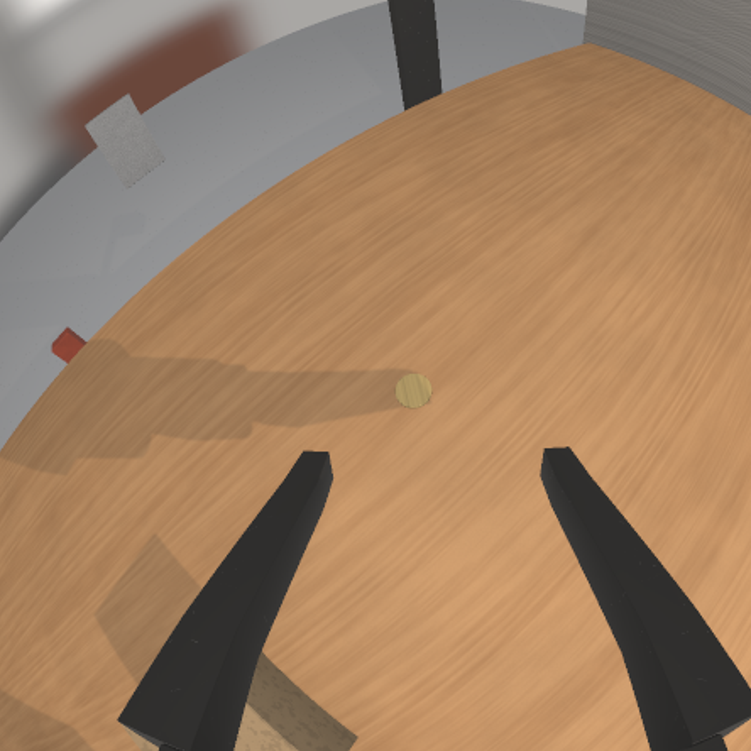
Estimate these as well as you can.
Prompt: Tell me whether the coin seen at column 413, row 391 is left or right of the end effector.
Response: Left, I think.

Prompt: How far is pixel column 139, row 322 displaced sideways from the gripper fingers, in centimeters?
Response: My estimate is 22.8cm left.

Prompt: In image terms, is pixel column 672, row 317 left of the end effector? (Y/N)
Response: N.

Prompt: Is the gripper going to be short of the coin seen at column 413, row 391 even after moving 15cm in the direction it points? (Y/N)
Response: N.

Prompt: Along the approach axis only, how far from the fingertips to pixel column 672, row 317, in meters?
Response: That'd be 0.096m.

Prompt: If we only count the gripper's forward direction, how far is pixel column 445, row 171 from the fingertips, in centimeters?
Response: Close to 21.3cm.

